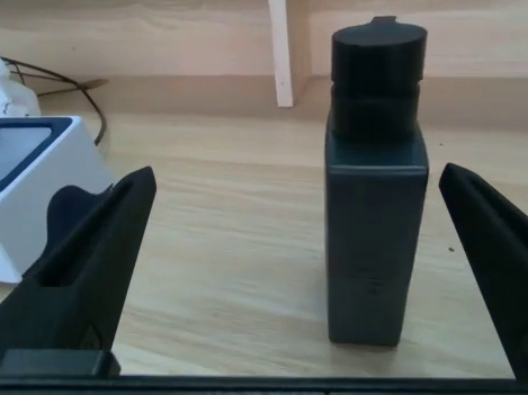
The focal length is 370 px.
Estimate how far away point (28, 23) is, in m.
0.596
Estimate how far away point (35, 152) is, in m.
0.251
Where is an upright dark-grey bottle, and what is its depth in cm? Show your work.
Location: (376, 215)
Opposite edges: (325, 181), (427, 181)
Apparent size = 427 - 325 = 102 px
Real size ≈ 3.1 cm
Depth = focal length · real size / apparent size = 370 · 3.1 / 102 = 11.2 cm
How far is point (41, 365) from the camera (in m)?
0.059
